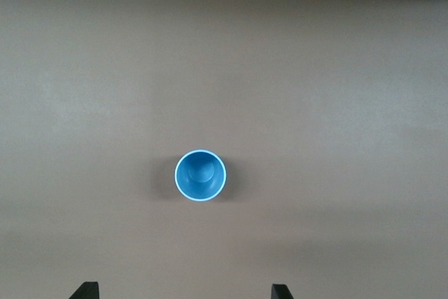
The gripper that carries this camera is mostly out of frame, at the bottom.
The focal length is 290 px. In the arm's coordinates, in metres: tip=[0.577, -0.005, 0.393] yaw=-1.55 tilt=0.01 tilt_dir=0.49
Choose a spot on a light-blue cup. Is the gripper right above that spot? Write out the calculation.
Light-blue cup: at (201, 174)
Spot straight below the gripper: (200, 193)
Gap right in the picture ≈ 0.002 m
Gap up in the picture ≈ 0.037 m
Picture right, in the arm's axes = (cos(yaw), sin(yaw)) = (cos(-1.55), sin(-1.55)) = (0.021, -1.000)
Picture up, in the arm's axes = (-sin(yaw), cos(yaw)) = (1.000, 0.021)
Move = gap right × picture right + gap up × picture up = 0.002 × (0.021, -1.000) + 0.037 × (1.000, 0.021) = (0.037, -0.001) m
New position = tip + move = (0.577, -0.005) + (0.037, -0.001) = (0.614, -0.006) m
Length of the move = √(0.037² + (-0.001)²) = 0.037 m
Lined up (within 0.02 m)? 0.037 ≥ 0.02, so no
